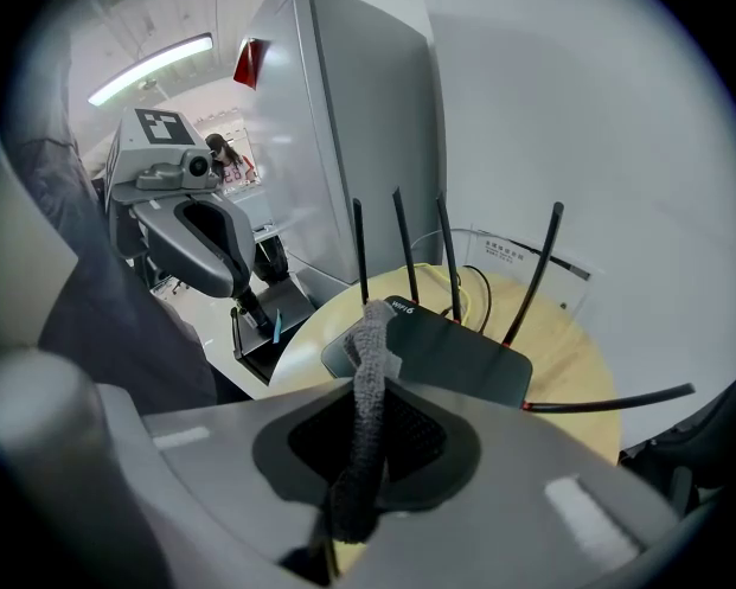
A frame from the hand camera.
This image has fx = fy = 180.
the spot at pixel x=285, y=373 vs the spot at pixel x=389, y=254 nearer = spot at pixel x=285, y=373
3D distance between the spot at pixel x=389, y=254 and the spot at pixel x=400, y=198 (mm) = 365
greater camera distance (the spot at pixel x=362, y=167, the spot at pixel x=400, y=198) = spot at pixel x=362, y=167
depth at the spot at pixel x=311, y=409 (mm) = 65
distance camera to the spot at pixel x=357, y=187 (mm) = 407
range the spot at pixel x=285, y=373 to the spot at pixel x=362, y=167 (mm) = 483
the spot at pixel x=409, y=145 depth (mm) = 461
